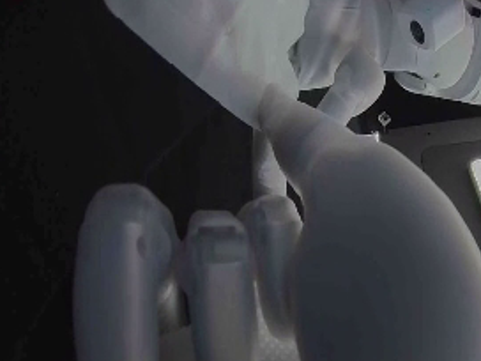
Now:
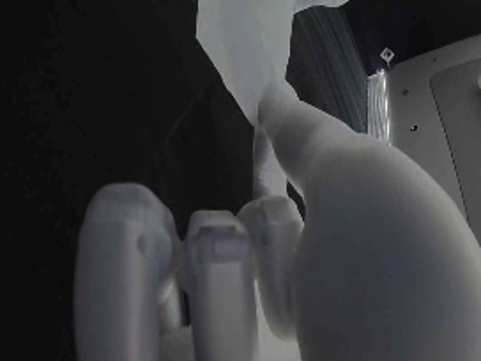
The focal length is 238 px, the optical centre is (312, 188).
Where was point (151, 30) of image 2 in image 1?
[150, 53]
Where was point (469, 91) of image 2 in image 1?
[458, 172]
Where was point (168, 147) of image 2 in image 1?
[147, 182]
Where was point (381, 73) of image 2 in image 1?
[375, 135]
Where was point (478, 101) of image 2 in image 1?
[466, 185]
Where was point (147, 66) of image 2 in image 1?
[139, 91]
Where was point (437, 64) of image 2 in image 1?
[431, 139]
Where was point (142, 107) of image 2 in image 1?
[126, 133]
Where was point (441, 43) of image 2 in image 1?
[437, 118]
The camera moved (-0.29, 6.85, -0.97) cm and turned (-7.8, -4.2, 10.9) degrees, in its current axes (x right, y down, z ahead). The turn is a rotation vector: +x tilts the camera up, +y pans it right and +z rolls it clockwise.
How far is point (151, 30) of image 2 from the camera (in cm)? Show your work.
Same point in image 1: (150, 53)
Lens distortion: too large to triangulate
Depth by eye ≈ 46.5 cm
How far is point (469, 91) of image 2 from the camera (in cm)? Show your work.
Same point in image 1: (458, 172)
Lens distortion: too large to triangulate
Depth by eye ≈ 178.6 cm
